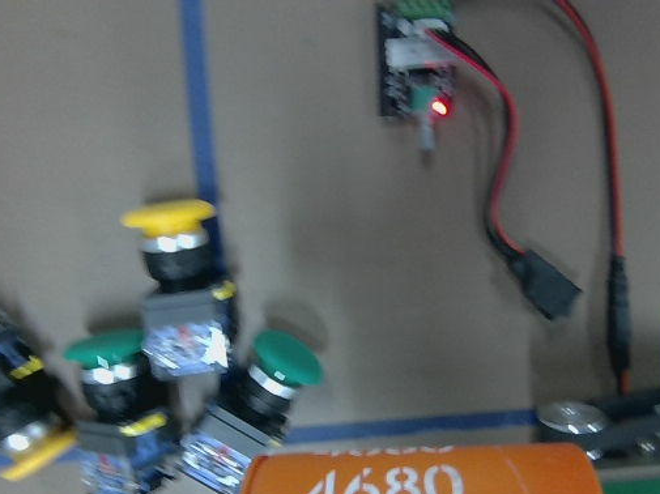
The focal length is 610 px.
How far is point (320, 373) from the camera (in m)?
0.295
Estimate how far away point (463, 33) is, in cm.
28.0
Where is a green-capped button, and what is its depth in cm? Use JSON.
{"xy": [285, 358], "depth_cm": 28.2}
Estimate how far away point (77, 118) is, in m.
0.278
